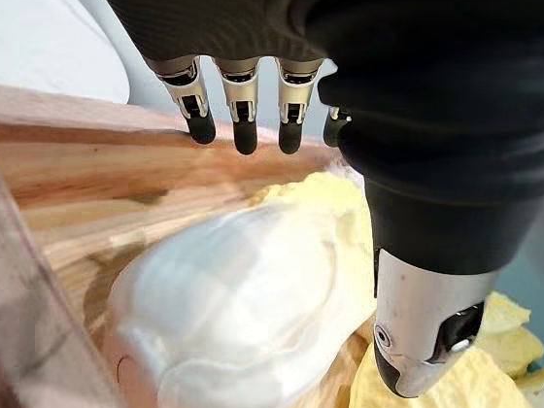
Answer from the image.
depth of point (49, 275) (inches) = 2.7
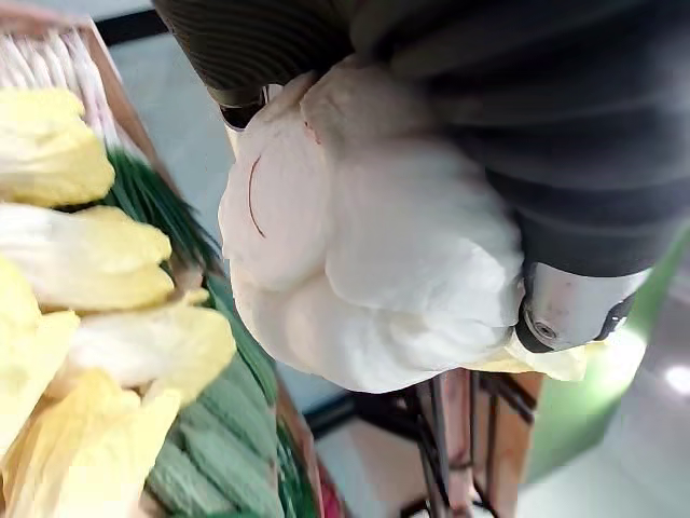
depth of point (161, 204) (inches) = 14.2
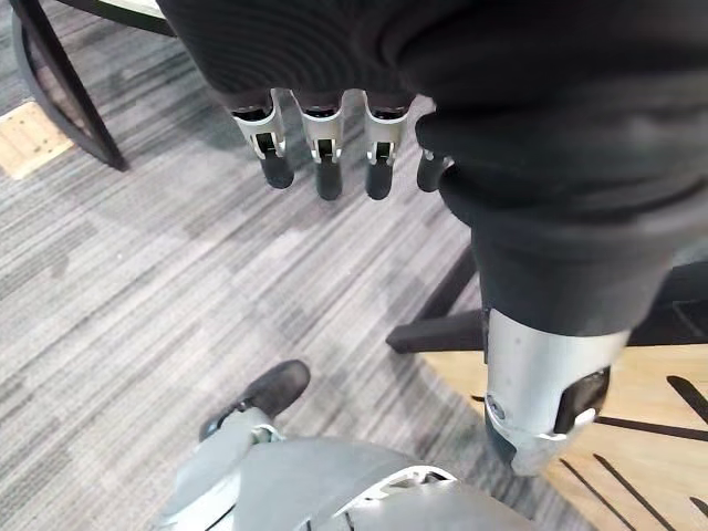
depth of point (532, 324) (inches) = 3.2
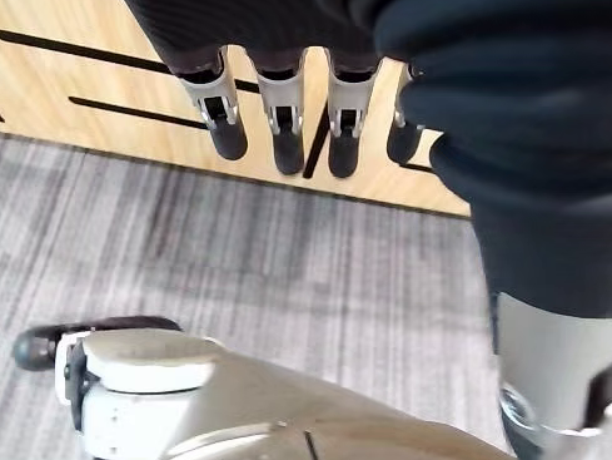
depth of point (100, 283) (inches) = 24.6
